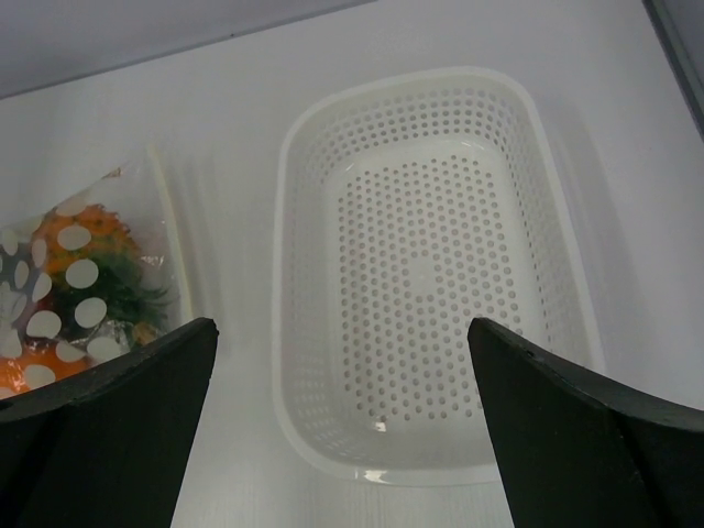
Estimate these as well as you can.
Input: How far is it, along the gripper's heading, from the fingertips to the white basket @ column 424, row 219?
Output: 9.6 inches in the pointing direction.
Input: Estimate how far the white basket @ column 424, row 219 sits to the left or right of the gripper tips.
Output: 3.1 inches to the right or so.
